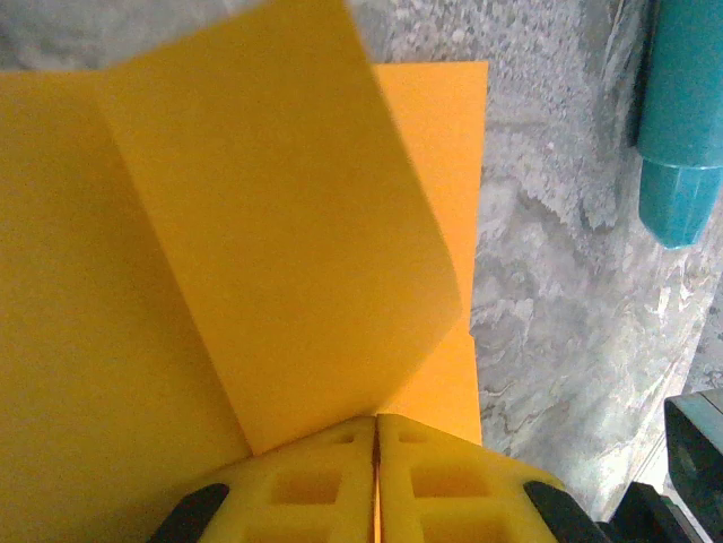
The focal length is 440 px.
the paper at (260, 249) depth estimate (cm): 6.2
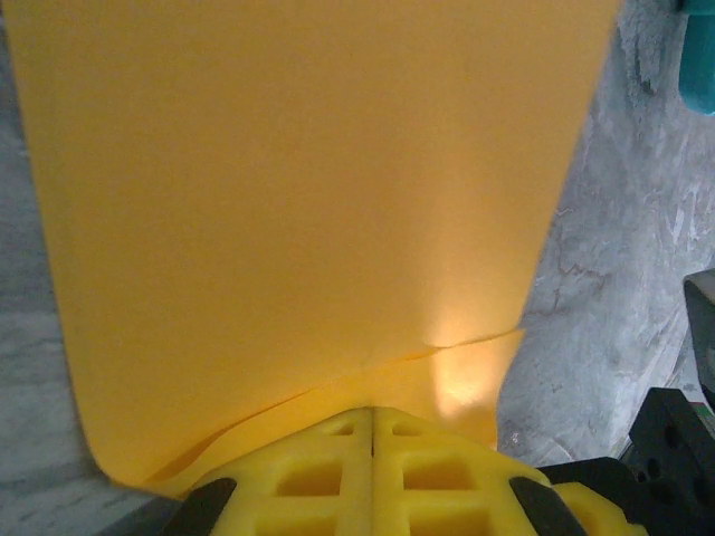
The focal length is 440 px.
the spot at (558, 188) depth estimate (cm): 13.1
